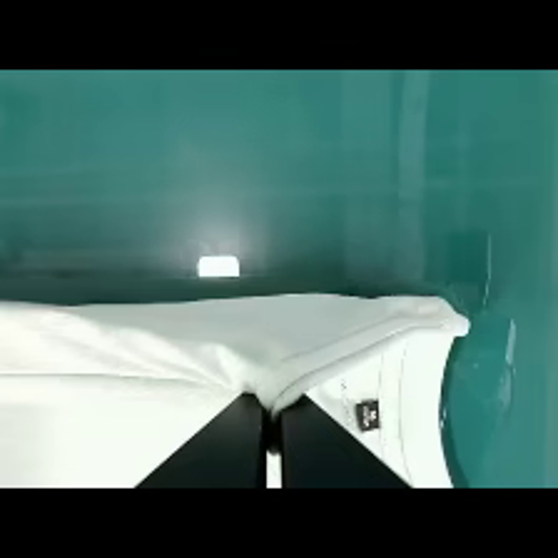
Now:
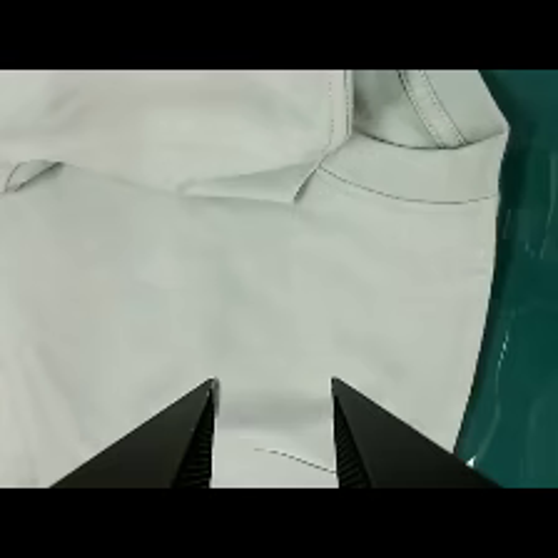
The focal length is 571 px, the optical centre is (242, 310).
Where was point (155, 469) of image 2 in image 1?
on the gripper
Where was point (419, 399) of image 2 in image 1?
out of view
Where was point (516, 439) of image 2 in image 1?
out of view
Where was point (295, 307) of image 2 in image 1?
out of view
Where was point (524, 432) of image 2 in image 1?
out of view
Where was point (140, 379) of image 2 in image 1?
out of view
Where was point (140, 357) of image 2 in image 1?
out of view
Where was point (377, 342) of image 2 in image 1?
out of view
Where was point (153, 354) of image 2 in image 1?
out of view
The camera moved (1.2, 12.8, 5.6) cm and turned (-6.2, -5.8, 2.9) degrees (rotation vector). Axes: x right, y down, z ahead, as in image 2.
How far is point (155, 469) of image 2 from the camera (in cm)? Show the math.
In image 1: it moves with the camera, so can't triangulate
Depth ≈ 11.1 cm
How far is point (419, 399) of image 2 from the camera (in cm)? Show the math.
In image 1: out of view, so can't triangulate
Depth ≈ 29.8 cm
